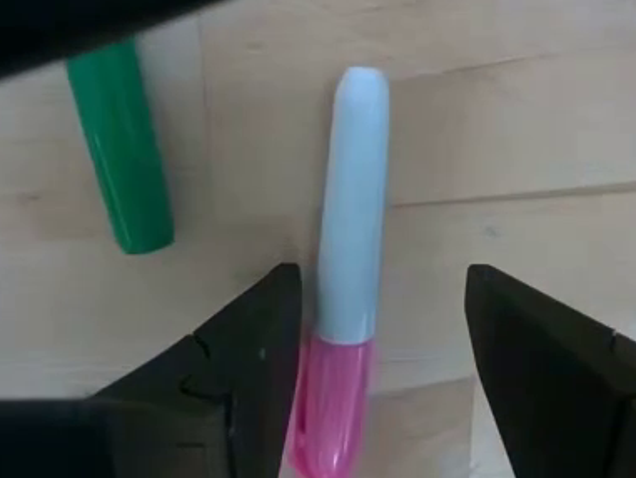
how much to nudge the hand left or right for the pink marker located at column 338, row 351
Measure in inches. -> Left 0.4 inches
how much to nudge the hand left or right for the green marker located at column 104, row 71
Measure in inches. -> Left 1.7 inches
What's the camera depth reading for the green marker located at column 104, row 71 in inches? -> ~3.0 inches
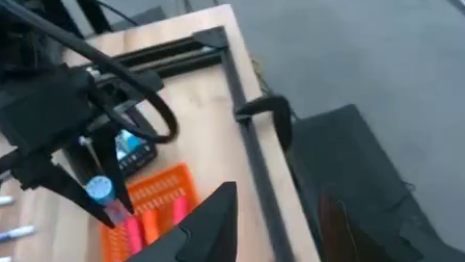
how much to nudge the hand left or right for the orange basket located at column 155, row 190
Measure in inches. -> Left 4.8 inches
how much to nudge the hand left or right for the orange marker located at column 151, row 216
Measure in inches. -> Left 5.0 inches
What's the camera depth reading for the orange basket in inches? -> ~16.2 inches
